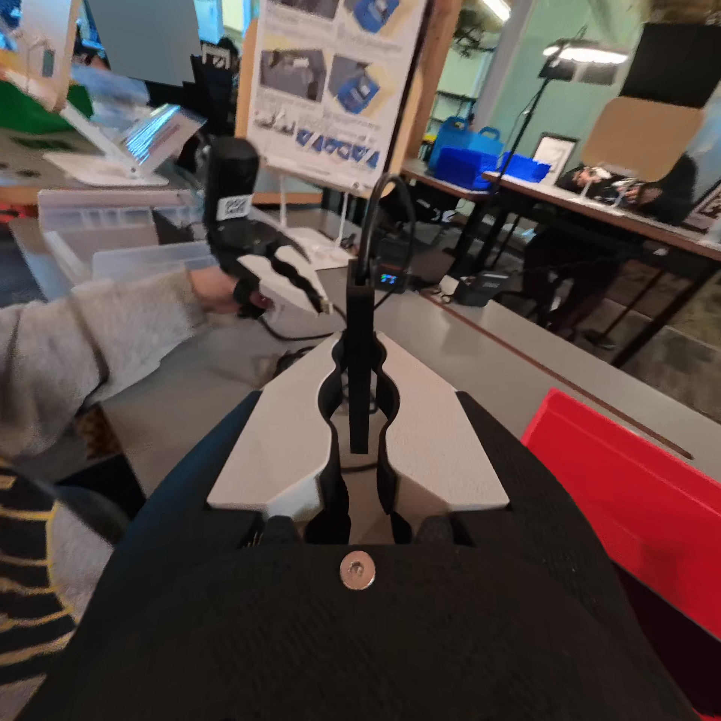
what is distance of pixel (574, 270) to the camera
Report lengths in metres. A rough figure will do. 1.84
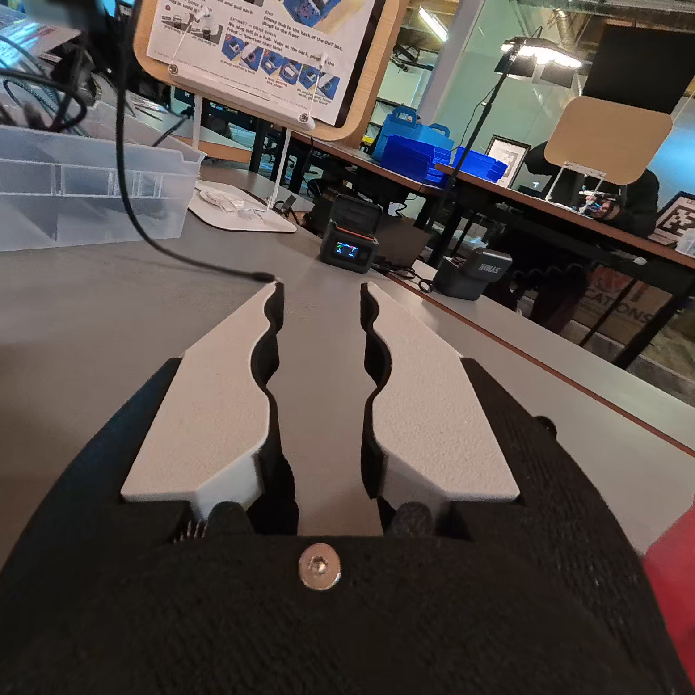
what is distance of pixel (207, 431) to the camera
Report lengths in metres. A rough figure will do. 0.07
